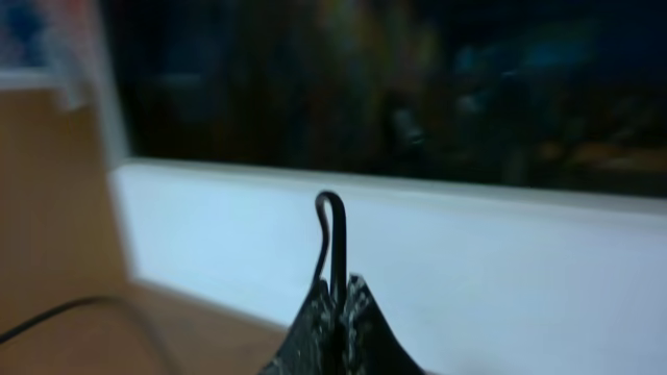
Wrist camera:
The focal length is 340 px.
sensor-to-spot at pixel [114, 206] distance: 1.005 m.
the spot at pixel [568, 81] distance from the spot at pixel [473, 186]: 0.227 m.
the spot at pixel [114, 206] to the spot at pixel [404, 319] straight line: 0.888 m.
